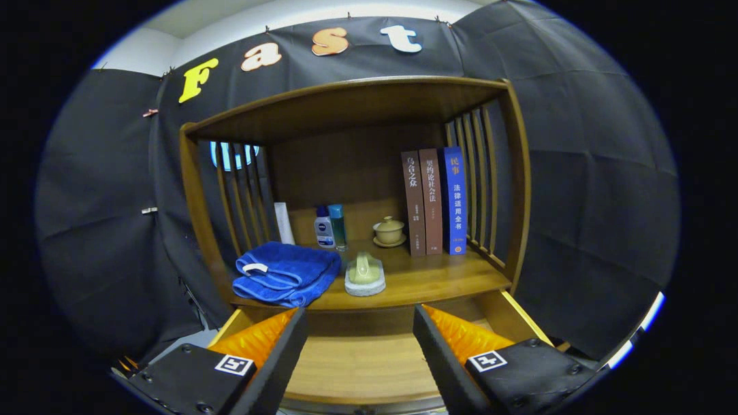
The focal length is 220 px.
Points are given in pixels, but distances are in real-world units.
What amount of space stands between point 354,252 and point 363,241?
79 millimetres

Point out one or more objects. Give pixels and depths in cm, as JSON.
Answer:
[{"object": "folded blue towel", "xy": [287, 273], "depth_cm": 35.4}, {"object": "white tube", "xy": [284, 222], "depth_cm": 56.8}, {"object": "wooden cabinet", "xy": [519, 191], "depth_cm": 28.9}, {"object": "lidded tea bowl", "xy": [389, 230], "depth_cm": 54.7}, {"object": "pulled-out drawer", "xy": [362, 364], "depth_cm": 29.5}]

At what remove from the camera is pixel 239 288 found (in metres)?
0.341

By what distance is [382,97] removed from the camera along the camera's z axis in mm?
323

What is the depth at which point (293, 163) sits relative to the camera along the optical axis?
0.626m

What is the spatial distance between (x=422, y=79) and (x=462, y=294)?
0.375 m

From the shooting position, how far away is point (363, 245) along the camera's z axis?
23.60 inches

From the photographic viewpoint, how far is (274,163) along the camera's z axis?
2.058ft

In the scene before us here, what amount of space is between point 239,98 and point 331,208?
91.6 centimetres

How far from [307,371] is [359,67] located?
1.279m

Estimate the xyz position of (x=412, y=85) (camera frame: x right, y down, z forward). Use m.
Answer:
(0.062, -0.198, 0.265)

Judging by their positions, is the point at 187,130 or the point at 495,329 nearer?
the point at 187,130

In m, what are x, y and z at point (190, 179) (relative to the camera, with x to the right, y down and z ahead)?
(-0.297, -0.060, 0.284)

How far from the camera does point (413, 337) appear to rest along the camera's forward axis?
354 mm

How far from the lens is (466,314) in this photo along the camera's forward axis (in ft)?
1.282

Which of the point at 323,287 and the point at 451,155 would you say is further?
the point at 451,155

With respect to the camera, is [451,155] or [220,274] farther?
[451,155]

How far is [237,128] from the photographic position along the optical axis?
0.338m
